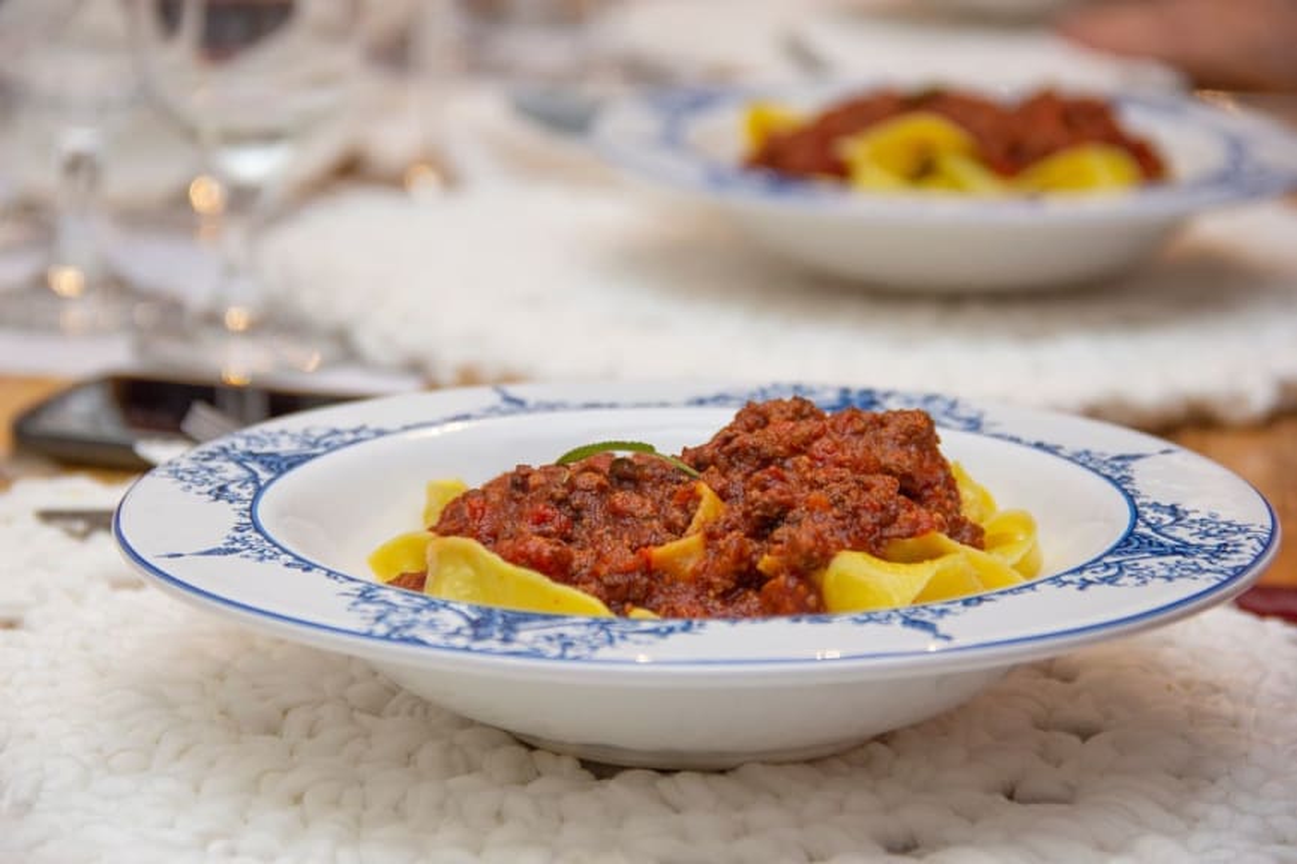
The yellow pasta ribbon near (937,560) is roughly 29 mm across.
The yellow pasta ribbon near (937,560) is at a depth of 652 mm.
Judging from the image, the bowl rim near (572,635) is about 225 mm long.
The yellow pasta ribbon near (937,560) and the pappardelle pasta near (724,525) are 46 mm apart.
